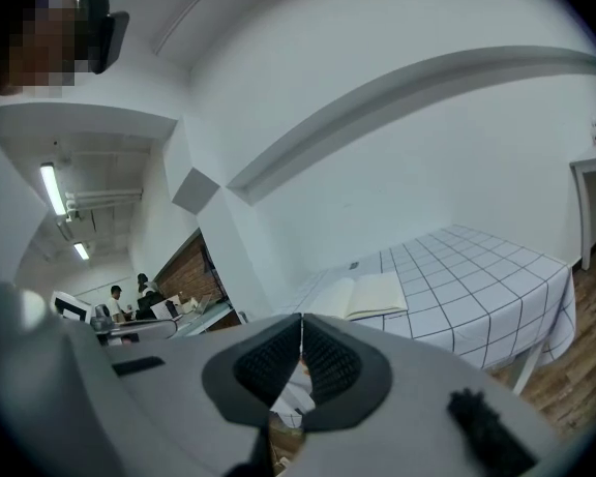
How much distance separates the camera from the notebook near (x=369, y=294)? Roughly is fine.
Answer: 383 mm.
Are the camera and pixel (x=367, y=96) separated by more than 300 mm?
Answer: Yes.
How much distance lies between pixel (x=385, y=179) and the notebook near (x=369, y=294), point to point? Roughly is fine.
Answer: 554 mm.
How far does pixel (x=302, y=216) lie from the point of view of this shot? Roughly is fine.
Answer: 884 mm.
